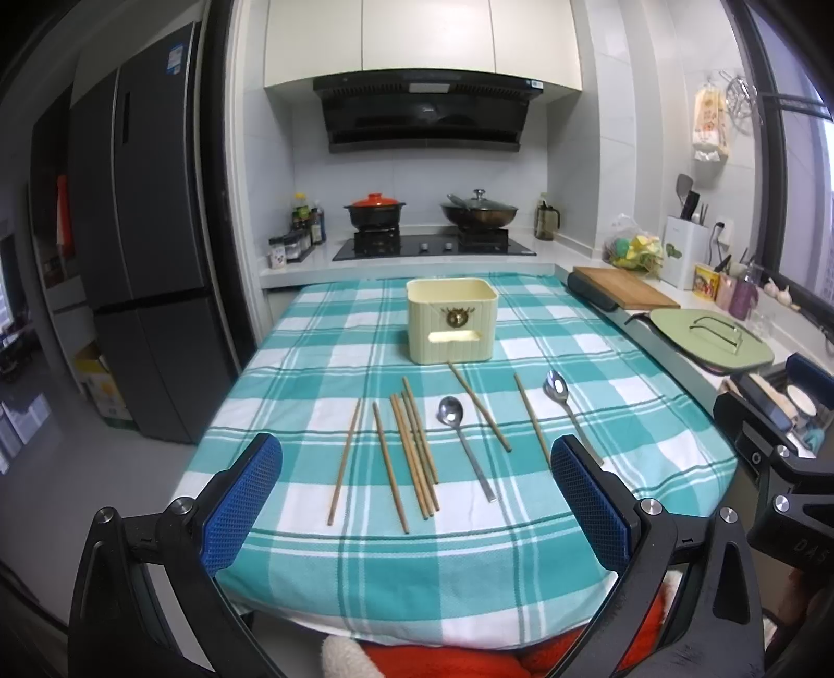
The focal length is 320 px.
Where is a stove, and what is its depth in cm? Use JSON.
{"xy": [380, 243], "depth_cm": 119.4}
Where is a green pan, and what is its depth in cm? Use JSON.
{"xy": [682, 326], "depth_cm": 53.2}
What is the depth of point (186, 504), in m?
0.061
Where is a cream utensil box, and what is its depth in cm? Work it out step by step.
Position in the image: (453, 314)
Endpoints: (408, 322), (496, 318)
Apparent size = √((496 − 408)² + (322 − 318)²) = 88 px
Physical size ≈ 15.5 cm
Depth = focal length × physical size / apparent size = 320 × 15.5 / 88 = 56.4 cm
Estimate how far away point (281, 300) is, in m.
1.039
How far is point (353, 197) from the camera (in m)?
1.398
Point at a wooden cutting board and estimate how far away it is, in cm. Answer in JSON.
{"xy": [632, 295], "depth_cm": 68.7}
